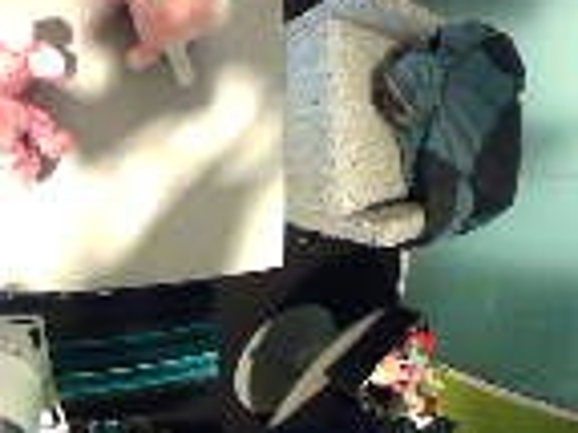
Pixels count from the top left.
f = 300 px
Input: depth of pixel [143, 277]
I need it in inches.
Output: It's roughly 12.5 in from the lens.
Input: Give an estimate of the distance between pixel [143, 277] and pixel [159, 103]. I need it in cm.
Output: About 19.9 cm apart.
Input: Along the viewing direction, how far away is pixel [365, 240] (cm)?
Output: Depth: 92.5 cm.
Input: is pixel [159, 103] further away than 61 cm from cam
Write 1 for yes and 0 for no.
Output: 0
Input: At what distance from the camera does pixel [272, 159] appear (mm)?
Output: 400 mm from the camera.
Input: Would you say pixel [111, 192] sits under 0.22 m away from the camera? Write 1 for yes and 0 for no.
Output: 0
